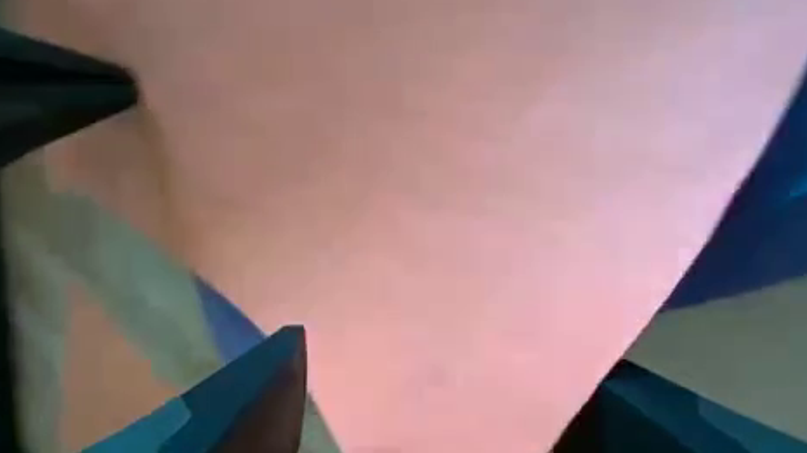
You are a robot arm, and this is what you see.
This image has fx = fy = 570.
gap between jaw tips and the orange sheet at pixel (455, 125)?

6.1cm

